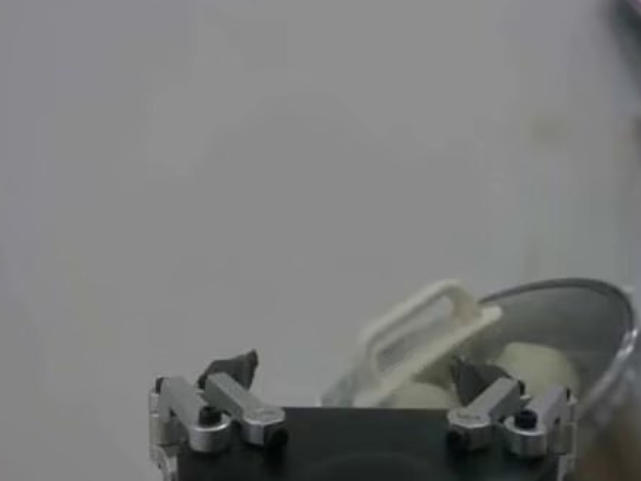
[INFO] nearer of point x=420, y=155 and point x=600, y=110: point x=420, y=155
[INFO] d(point x=488, y=175, point x=159, y=108) (mm): 521
[INFO] camera range to point x=159, y=108 (mm): 681
[INFO] farther from viewpoint point x=322, y=333 vs point x=488, y=175: point x=488, y=175
[INFO] point x=638, y=298 z distance from camera (mm): 793
[INFO] straight-line distance point x=322, y=333 to point x=420, y=155 (mm): 319
